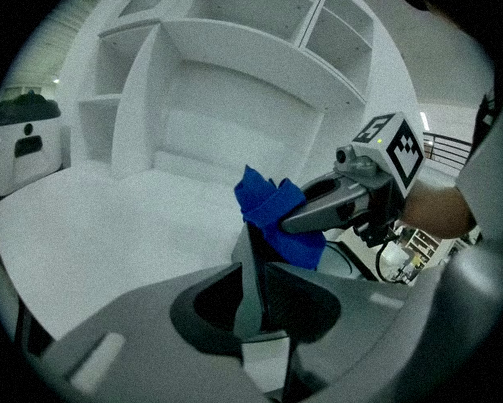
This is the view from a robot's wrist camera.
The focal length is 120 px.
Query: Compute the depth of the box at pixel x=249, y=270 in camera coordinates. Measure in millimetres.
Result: 120 mm.
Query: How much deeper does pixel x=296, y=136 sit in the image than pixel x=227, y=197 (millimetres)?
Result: 93 mm.
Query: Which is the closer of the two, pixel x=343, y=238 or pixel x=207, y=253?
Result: Pixel x=207, y=253.
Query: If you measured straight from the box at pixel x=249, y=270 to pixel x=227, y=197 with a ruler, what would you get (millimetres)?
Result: 333 mm.
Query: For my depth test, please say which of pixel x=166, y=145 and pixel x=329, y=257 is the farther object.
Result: Pixel x=166, y=145.
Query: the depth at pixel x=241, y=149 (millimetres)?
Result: 522 mm.
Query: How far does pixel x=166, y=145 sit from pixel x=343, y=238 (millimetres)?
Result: 1222 mm.
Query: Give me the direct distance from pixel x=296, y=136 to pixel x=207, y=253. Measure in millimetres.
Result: 592 mm.
